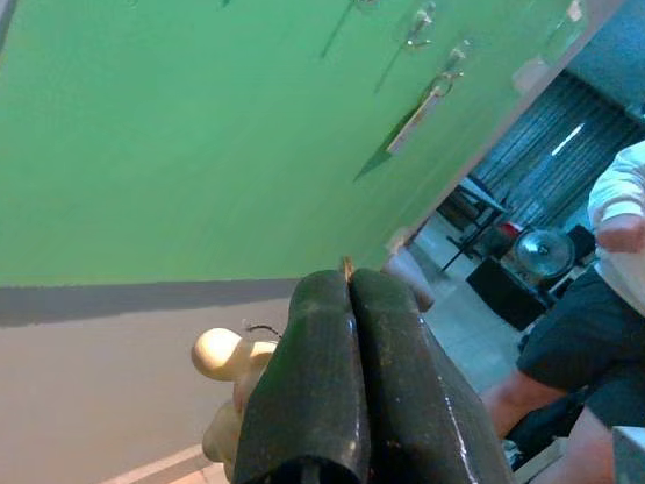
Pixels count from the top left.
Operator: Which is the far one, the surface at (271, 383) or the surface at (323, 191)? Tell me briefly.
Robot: The surface at (323, 191), I'd say.
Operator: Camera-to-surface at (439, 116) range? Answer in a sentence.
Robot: The camera is 513 millimeters from the surface at (439, 116).
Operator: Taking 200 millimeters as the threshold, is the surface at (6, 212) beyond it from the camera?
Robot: yep
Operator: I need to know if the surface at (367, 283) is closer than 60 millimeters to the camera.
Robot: nope
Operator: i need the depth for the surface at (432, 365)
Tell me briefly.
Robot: Looks like 65 millimeters.
